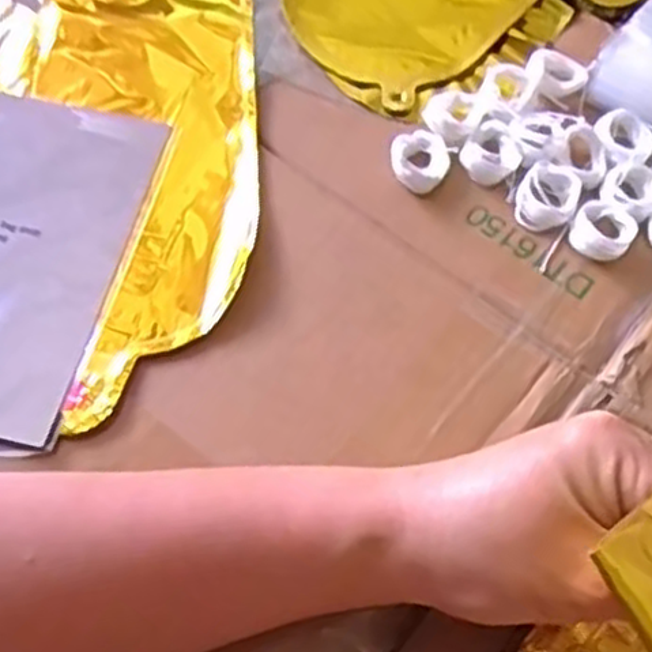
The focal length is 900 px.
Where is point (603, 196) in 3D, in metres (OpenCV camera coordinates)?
(0.125, -0.057, 0.419)

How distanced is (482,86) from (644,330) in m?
0.145

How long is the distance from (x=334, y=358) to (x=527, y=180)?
126 millimetres

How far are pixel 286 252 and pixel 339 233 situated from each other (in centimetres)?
2.6

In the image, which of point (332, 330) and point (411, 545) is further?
point (332, 330)

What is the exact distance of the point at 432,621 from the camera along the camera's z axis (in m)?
0.328

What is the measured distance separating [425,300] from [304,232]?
62 millimetres

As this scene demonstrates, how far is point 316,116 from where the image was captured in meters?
0.446

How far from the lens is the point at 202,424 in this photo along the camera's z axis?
0.357m

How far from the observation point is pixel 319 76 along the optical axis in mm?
460

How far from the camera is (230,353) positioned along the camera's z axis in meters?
0.375

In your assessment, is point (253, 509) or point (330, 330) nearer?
point (253, 509)

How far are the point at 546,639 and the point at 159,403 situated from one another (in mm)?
174

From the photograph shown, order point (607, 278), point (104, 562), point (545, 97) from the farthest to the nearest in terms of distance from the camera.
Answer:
1. point (545, 97)
2. point (607, 278)
3. point (104, 562)

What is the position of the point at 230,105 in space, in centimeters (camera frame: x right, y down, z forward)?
(-4.5, -10.2, 43.8)

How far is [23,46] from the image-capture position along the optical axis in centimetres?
46.9

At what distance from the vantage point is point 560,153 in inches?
16.84

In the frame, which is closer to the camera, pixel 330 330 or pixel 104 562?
pixel 104 562

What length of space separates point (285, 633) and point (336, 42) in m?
0.293

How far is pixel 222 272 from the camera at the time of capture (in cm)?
38.1

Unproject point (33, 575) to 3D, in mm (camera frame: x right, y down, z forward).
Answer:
(-87, 74, 258)

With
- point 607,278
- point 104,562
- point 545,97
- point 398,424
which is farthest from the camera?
point 545,97

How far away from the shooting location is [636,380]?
1.234 feet
